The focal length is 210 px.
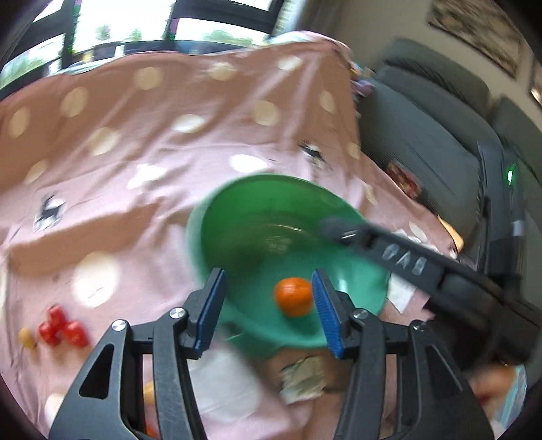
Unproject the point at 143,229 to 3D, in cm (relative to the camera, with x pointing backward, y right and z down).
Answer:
(-21.8, -15.5, 1.0)

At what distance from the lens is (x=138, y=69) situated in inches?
12.62

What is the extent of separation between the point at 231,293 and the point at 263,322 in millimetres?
44

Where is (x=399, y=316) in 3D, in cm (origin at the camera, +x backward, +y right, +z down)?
(-24.4, 19.2, 14.4)

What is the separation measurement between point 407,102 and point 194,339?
0.915 meters

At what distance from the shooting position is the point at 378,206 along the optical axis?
470mm

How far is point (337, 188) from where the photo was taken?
0.453 metres

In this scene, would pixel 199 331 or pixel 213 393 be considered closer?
pixel 199 331

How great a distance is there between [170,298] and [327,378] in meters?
0.175

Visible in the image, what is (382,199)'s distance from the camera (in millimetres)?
512

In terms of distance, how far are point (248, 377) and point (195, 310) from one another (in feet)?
0.330

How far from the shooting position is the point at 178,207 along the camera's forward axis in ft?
0.765

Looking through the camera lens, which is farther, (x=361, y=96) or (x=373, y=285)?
(x=361, y=96)

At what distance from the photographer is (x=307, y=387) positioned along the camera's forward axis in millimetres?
137

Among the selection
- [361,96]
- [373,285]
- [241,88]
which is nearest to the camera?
[373,285]

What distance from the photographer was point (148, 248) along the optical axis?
197 mm

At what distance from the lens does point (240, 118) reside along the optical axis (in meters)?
0.464

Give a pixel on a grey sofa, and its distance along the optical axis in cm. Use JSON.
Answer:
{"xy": [423, 142], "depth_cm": 52.3}
